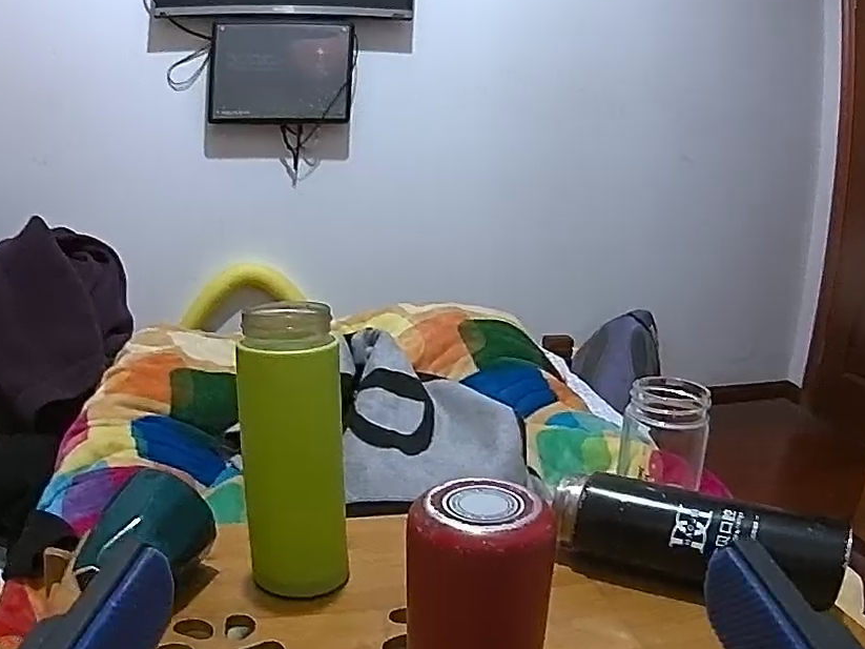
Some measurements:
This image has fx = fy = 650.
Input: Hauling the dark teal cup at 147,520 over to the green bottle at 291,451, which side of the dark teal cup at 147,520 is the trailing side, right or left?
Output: Left
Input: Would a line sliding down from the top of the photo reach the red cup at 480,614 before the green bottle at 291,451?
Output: No
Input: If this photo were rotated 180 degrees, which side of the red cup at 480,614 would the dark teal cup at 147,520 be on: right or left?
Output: Right
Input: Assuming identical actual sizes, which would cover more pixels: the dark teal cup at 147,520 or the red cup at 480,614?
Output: The red cup
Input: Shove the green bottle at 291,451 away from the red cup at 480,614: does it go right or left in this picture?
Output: Left
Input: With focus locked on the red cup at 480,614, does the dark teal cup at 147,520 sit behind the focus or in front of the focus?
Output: Behind the focus
